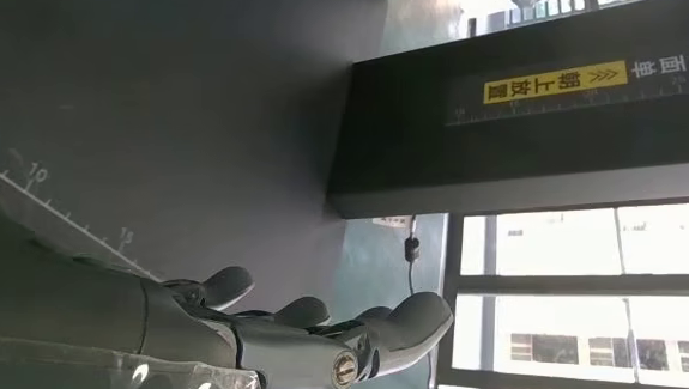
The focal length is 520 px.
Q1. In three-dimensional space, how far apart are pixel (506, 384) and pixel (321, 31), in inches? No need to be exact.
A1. About 108in.

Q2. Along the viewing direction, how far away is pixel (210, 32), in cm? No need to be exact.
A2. About 29cm.

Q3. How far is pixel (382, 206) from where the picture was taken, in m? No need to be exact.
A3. About 0.40m.

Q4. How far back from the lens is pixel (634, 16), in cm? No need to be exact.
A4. About 37cm.

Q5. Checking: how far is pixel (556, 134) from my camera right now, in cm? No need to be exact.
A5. About 35cm.

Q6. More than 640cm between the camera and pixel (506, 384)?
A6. No.

